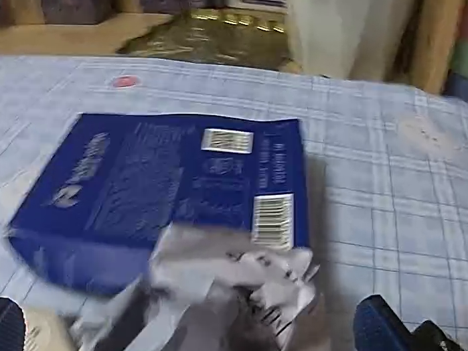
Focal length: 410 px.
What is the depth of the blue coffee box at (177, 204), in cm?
21.6
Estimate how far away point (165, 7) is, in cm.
62.6
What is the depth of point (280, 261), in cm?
14.4
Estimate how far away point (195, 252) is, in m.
0.139
